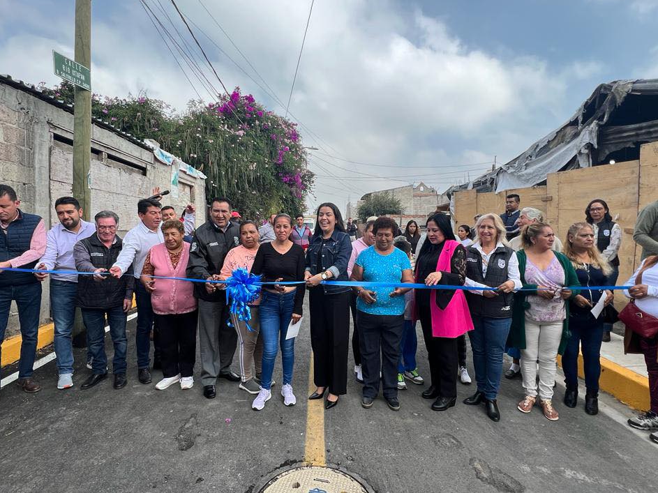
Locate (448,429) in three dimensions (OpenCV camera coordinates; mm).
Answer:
(1029, 1579, 2995)

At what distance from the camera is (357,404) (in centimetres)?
339

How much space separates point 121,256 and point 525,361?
4330mm

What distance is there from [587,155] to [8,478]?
969 centimetres

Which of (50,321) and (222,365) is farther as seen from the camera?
(50,321)

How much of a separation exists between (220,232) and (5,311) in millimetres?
2258

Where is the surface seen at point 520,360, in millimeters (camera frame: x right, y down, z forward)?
(1963, 1163, 3547)

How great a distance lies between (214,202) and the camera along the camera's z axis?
376 centimetres

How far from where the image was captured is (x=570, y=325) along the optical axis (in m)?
3.42

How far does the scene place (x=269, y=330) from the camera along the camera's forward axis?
3371 mm

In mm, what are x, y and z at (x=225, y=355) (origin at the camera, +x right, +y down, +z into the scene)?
(-1215, 1273, 3999)

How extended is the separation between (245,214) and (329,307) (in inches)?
481

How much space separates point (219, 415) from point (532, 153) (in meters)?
9.47

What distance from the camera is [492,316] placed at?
3.24m

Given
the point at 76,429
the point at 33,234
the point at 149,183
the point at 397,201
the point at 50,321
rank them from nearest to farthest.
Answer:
the point at 76,429
the point at 33,234
the point at 50,321
the point at 149,183
the point at 397,201

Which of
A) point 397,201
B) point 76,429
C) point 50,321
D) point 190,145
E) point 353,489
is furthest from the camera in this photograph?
point 397,201

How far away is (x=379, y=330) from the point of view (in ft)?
11.2

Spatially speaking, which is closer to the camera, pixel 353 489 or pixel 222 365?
pixel 353 489

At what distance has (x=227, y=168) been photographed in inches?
538

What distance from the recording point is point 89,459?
2509mm

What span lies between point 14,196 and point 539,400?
567 cm

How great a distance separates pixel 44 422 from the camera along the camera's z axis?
299cm
